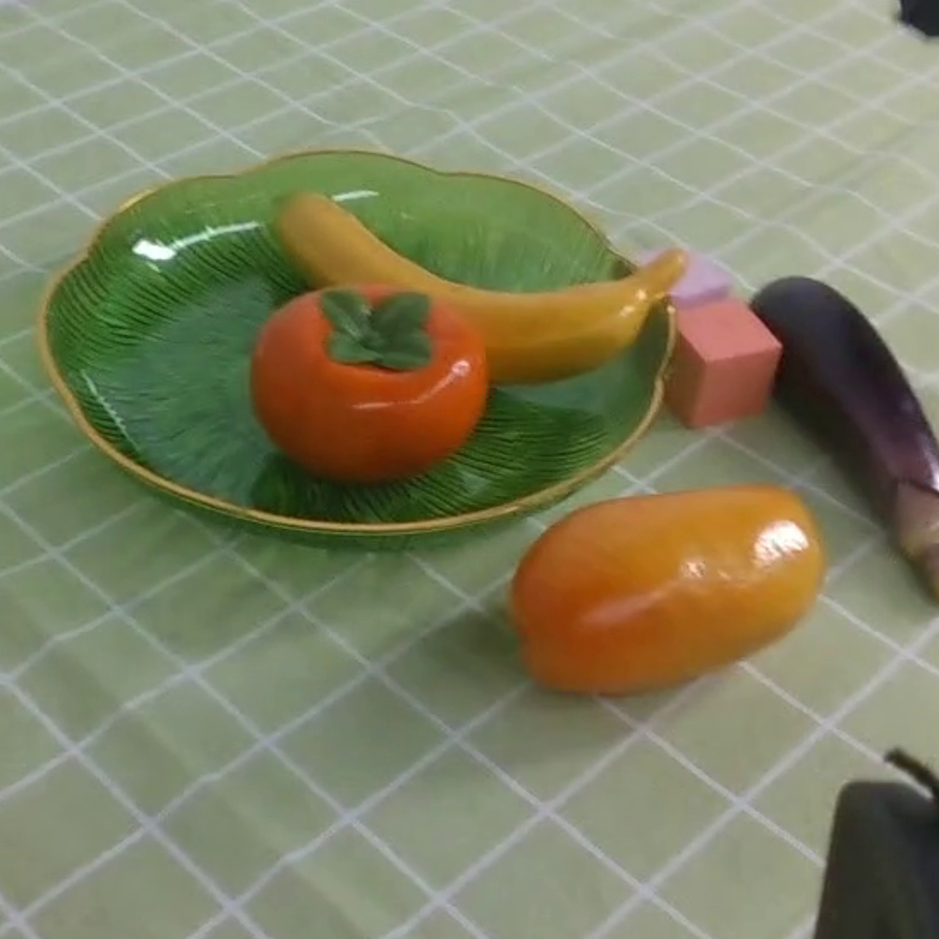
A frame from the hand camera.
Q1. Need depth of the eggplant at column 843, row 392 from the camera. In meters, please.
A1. In camera coordinates, the eggplant at column 843, row 392 has a depth of 0.569 meters.

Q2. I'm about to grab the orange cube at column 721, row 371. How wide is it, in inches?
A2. The physical width of the orange cube at column 721, row 371 comes out to 1.5 inches.

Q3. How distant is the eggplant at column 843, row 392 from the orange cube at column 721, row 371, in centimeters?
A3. The distance of the orange cube at column 721, row 371 from the eggplant at column 843, row 392 is about 4.4 centimeters.

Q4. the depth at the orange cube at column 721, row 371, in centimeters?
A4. The estimated depth of the orange cube at column 721, row 371 from the camera is 57.5 centimeters.

